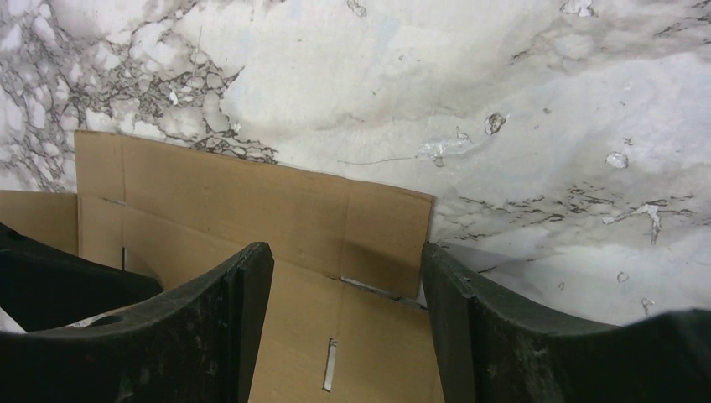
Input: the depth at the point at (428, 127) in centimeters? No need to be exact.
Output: About 15cm.
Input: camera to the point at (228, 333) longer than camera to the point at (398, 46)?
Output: No.
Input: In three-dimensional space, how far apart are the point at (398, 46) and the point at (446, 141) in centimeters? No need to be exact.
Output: About 4cm.
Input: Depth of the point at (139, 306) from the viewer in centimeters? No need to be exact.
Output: About 8cm.
